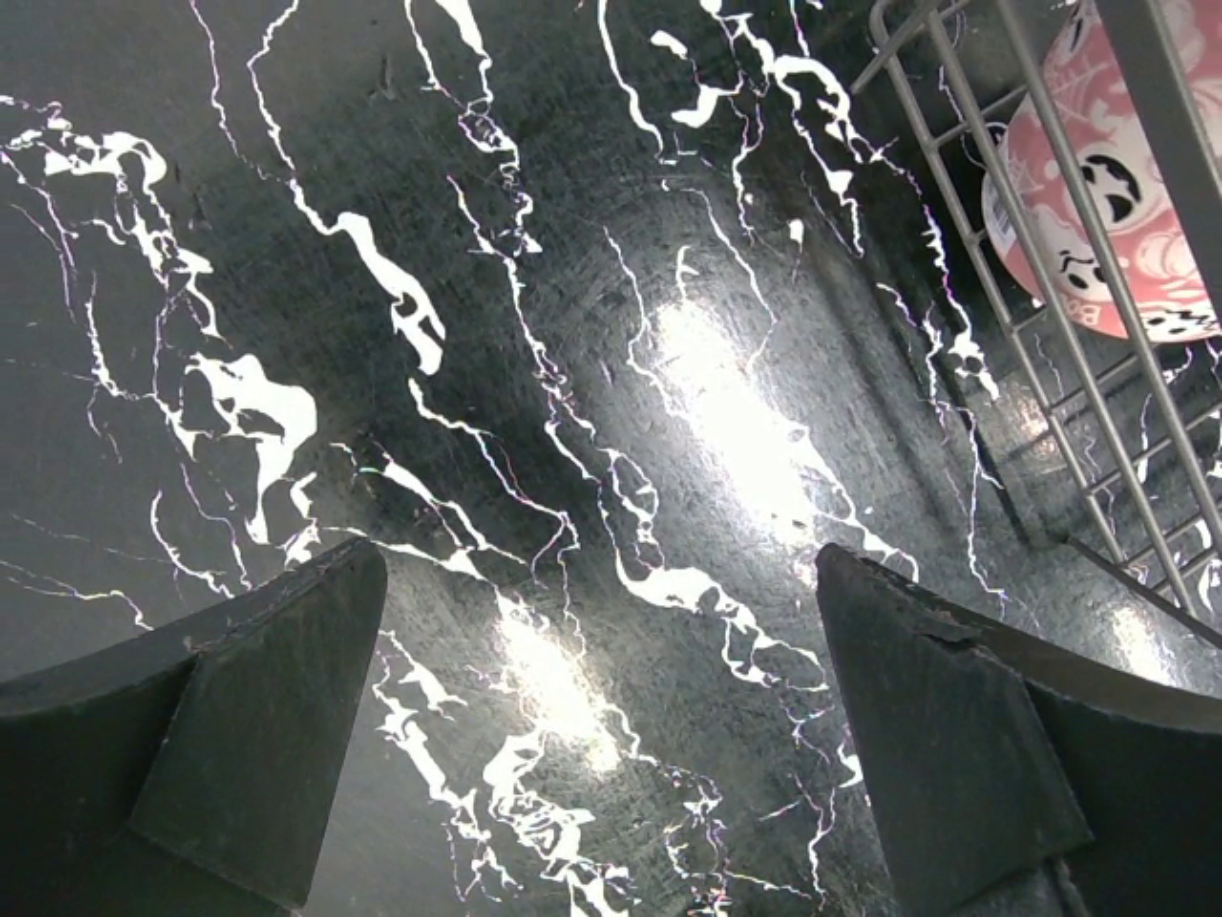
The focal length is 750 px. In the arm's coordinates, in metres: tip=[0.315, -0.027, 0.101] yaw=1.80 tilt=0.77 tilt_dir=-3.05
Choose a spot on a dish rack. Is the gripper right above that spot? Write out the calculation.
Dish rack: pixel (1138, 558)
Spot straight below the gripper: (569, 495)
Error right in the image ≈ 0.208 m
Error up in the image ≈ -0.024 m
Image right, in the arm's axes = (cos(yaw), sin(yaw)) = (cos(1.80), sin(1.80)) = (-0.227, 0.974)
Image up, in the arm's axes = (-sin(yaw), cos(yaw)) = (-0.974, -0.227)
Move = error right × image right + error up × image up = 0.208 × (-0.227, 0.974) + (-0.024) × (-0.974, -0.227) = (-0.024, 0.208) m
New position = tip + move = (0.315, -0.027) + (-0.024, 0.208) = (0.291, 0.181) m
Distance to move = √((-0.024)² + 0.208²) = 0.209 m
Lined up (within 0.02 m)? 0.209 ≥ 0.02, so no
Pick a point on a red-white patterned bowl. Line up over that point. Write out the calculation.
Red-white patterned bowl: pixel (1083, 77)
Spot straight below the gripper: (569, 495)
Error right in the image ≈ 0.113 m
Error up in the image ≈ 0.108 m
Image right, in the arm's axes = (cos(yaw), sin(yaw)) = (cos(1.80), sin(1.80)) = (-0.227, 0.974)
Image up, in the arm's axes = (-sin(yaw), cos(yaw)) = (-0.974, -0.227)
Move = error right × image right + error up × image up = 0.113 × (-0.227, 0.974) + 0.108 × (-0.974, -0.227) = (-0.131, 0.086) m
New position = tip + move = (0.315, -0.027) + (-0.131, 0.086) = (0.184, 0.059) m
Distance to move = √((-0.131)² + 0.086²) = 0.157 m
Lined up before moving (within 0.02 m)? 0.157 ≥ 0.02, so no
